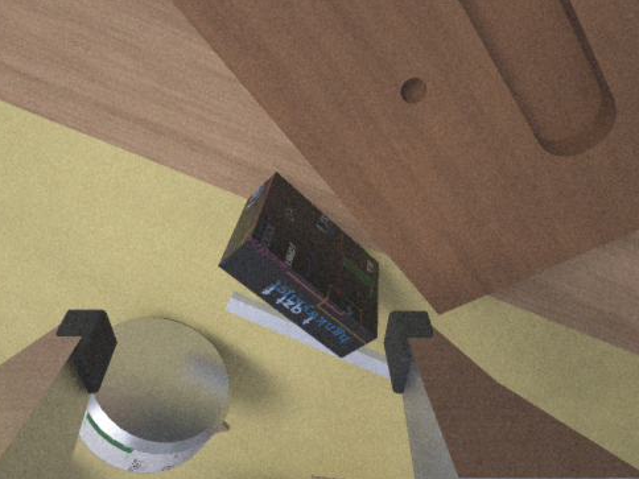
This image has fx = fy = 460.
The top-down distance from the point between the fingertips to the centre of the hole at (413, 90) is 2.0 in.
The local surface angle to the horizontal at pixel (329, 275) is 90°.
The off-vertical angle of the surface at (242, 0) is 90°.
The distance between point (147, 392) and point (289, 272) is 4.7 in.
